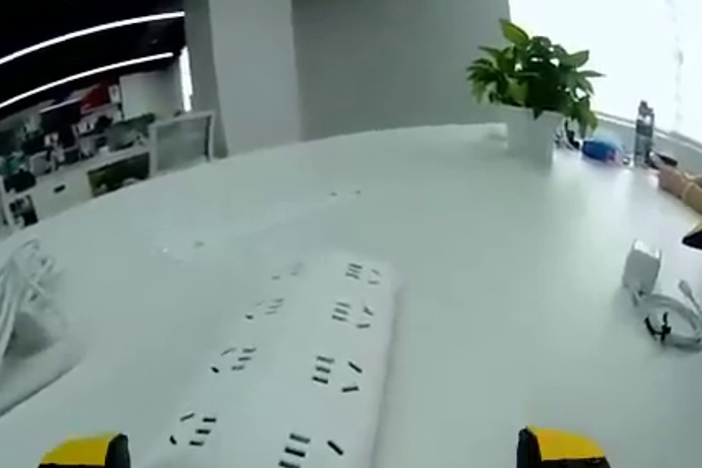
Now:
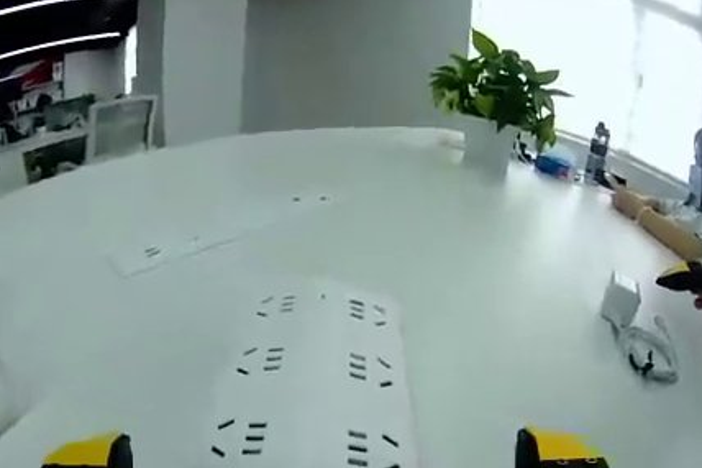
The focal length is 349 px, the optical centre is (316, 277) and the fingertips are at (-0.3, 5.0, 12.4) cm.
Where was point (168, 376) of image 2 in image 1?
[194, 332]
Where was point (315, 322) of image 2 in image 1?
[315, 280]
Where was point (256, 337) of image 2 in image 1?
[265, 294]
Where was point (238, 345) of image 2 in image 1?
[250, 301]
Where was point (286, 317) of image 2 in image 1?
[293, 278]
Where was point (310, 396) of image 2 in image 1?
[294, 331]
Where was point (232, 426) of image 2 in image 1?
[229, 352]
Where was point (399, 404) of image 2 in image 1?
[374, 341]
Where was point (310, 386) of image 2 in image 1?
[298, 326]
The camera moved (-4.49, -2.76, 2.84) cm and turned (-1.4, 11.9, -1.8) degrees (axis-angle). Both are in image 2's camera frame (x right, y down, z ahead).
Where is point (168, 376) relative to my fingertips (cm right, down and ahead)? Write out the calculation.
Match in image 1: (194, 332)
Lens distortion: too large to triangulate
Estimated depth ≈ 18.2 cm
Right of the camera ≈ -8.6 cm
Down from the camera ≈ 5.7 cm
Offset = (right, down, depth) − fingertips = (-8.6, 5.7, 18.2) − (-0.3, 5.0, 12.4) = (-8.3, 0.7, 5.8) cm
Between the fingers? no
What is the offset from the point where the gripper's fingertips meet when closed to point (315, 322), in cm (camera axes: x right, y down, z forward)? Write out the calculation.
Match in image 1: (315, 280)
Lens distortion: small
Without the rotation = (315, 280) rotated by (1.4, -11.9, 1.8) degrees = (241, 270)
Disparity in x = 241 − 315 = -74 px
Pixels from centre = 241 − 316 = -75 px
Depth = (focal length × move right − pixels from centre × move ahead) / disparity = (349 × (-4.49) − (-75) × 2.84) / (-74) = (-1567.01 − (-213)) / (-74) = -1354.01 / (-74) = 18.3 cm
Right of the camera = (x − centre x) × depth / focal length = (315 − 316) × 18.3 / 349 = -0.1 cm
Down from the camera = (y − centre y) × depth / focal length = (322 − 277) × 18.3 / 349 = 2.4 cm
Offset = (right, down, depth) − fingertips = (-0.1, 2.4, 18.3) − (-0.3, 5.0, 12.4) = (0.2, -2.6, 5.9) cm
Between the fingers? no
